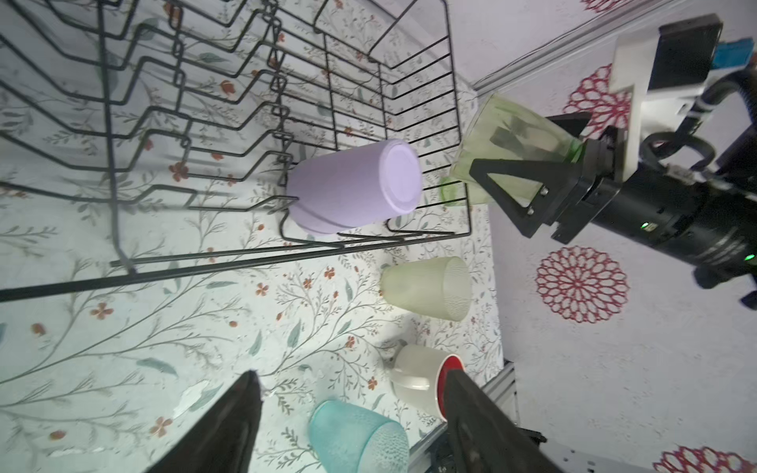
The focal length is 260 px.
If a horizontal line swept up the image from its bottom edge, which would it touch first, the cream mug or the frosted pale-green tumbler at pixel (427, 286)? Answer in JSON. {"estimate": "the cream mug"}
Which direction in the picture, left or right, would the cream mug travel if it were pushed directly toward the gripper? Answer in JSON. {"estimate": "left"}
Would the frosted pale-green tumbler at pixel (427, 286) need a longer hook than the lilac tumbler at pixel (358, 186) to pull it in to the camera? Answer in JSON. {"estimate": "yes"}
